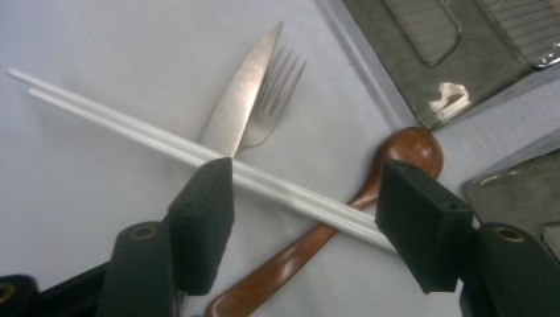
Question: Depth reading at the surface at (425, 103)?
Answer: approximately 192 mm

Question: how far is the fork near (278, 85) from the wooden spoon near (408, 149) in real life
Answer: approximately 93 mm

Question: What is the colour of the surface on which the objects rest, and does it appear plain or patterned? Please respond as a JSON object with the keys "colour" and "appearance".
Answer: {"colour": "white", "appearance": "plain"}

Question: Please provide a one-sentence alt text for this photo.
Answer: A robotic gripper is positioned above assorted eating utensils, with metal trays nearby.

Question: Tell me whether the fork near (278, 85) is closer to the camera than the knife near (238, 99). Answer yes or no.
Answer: no

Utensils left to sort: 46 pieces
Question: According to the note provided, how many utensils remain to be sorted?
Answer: There are 46 pieces left to sort.

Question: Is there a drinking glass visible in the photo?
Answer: No, there is not.

